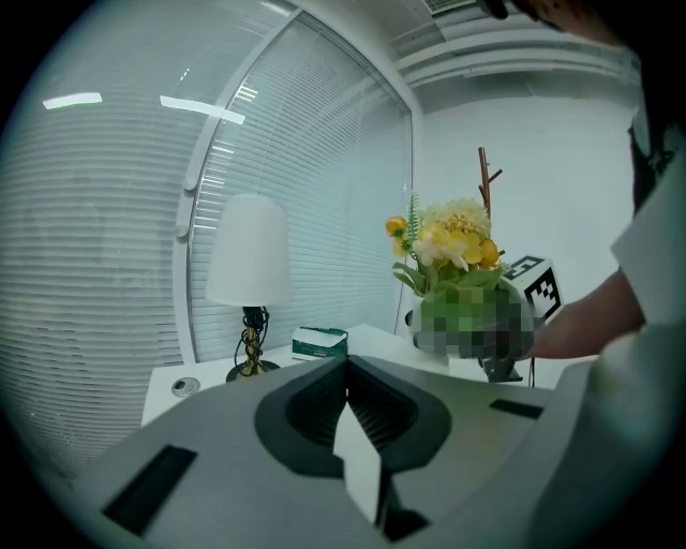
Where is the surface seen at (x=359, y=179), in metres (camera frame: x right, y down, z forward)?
(0.070, -0.405, 0.627)

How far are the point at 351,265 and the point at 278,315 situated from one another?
0.337m

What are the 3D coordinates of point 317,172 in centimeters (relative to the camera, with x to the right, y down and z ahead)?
(-8.5, -34.9, 49.1)

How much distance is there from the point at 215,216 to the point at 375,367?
0.443m

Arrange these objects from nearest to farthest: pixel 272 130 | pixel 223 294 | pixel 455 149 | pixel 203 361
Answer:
pixel 223 294 < pixel 203 361 < pixel 272 130 < pixel 455 149

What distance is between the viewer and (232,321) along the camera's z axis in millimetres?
366

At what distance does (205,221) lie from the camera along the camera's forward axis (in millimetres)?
302

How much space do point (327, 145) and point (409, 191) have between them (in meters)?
0.669

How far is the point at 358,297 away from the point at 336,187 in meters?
0.459

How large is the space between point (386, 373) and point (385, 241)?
2.555 feet

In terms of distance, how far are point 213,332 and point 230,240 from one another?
0.295 meters

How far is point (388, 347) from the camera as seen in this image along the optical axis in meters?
0.532

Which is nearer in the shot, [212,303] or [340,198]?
[212,303]

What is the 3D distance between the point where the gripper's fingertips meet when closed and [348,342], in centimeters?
47.1

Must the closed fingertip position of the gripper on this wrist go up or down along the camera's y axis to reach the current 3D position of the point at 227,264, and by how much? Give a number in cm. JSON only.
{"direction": "up", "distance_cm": 6.8}

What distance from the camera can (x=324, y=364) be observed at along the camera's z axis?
0.308ft

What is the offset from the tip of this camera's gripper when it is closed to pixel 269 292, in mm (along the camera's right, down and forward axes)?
(-114, -28, 112)

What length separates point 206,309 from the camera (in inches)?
12.68

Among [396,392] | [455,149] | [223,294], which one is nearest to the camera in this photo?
[396,392]

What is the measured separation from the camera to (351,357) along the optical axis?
10.1cm

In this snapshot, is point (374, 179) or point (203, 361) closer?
point (203, 361)

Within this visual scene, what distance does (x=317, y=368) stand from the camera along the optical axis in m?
0.088

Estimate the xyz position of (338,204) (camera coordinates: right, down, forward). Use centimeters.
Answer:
(-1.8, -26.0, 56.6)

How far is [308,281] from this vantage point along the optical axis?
519 millimetres

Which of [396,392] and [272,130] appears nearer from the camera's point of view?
[396,392]

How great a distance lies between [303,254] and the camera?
1.633 feet

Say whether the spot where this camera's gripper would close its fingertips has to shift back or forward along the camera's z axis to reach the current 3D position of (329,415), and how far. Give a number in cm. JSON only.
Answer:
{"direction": "back", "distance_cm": 3.1}
